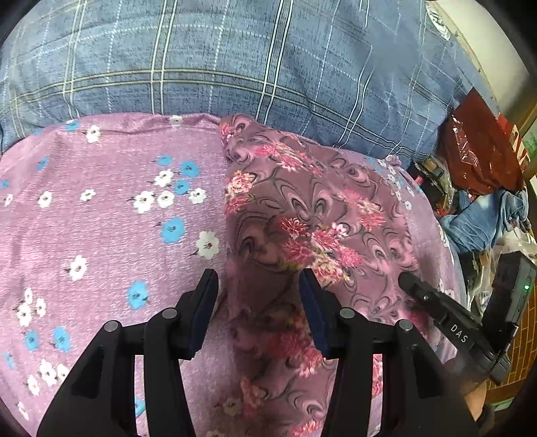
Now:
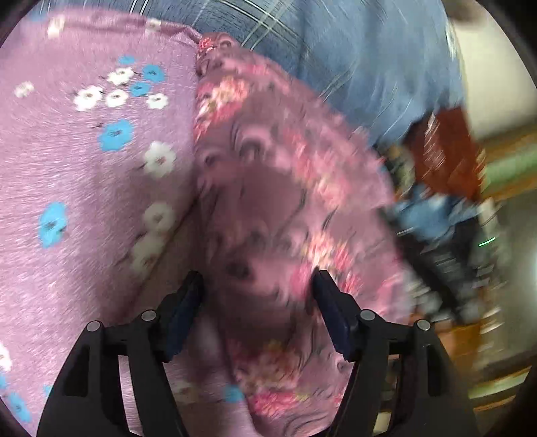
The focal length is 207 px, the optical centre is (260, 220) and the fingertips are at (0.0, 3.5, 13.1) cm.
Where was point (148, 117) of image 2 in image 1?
[193, 211]
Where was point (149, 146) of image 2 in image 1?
[198, 236]
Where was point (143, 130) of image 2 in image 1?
[191, 223]
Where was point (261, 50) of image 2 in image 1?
[275, 117]
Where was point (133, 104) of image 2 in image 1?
[180, 202]
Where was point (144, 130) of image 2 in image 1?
[193, 224]
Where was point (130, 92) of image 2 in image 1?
[175, 192]
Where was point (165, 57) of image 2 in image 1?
[195, 149]
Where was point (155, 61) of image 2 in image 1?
[188, 157]
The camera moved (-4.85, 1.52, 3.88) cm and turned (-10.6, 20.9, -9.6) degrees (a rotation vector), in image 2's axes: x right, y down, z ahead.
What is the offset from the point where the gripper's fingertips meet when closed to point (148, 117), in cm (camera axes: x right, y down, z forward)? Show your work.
Same point in image 1: (193, 211)
Lens distortion: too large to triangulate
Depth by eye ≈ 11.7 cm
Right of the camera ≈ -7.8 cm
Down from the camera ≈ -7.3 cm
From the fingertips = (right, down, depth) - fingertips = (-7.8, -7.3, 11.7) - (0.0, 3.5, 13.1) = (-7.8, -10.8, -1.4) cm
Would the fingertips close on that exact spot? no
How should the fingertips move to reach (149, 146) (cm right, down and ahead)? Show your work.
Same point in image 1: (198, 236)
Lens distortion: too large to triangulate
Depth by eye ≈ 11.2 cm
Right of the camera ≈ -7.1 cm
Down from the camera ≈ -4.7 cm
From the fingertips = (right, down, depth) - fingertips = (-7.1, -4.7, 11.2) - (0.0, 3.5, 13.1) = (-7.1, -8.2, -1.9) cm
Would the fingertips close on that exact spot? no
